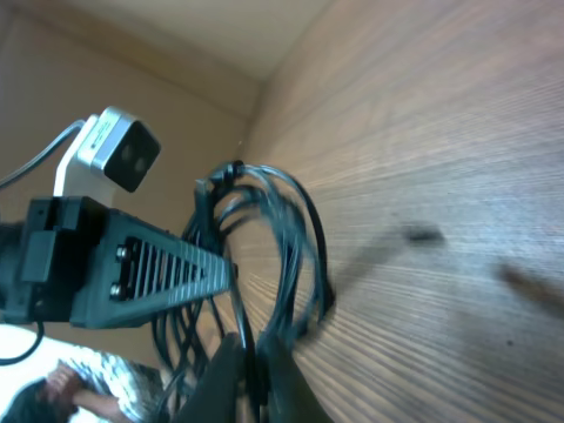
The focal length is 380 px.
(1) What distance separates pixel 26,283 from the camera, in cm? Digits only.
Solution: 17.8
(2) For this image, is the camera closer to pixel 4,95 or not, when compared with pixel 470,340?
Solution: No.
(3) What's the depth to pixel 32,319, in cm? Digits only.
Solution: 17.9
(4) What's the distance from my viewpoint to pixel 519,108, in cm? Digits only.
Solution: 23.9
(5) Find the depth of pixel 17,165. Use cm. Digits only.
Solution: 82.9
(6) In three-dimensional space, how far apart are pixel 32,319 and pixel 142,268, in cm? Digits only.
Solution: 5.8
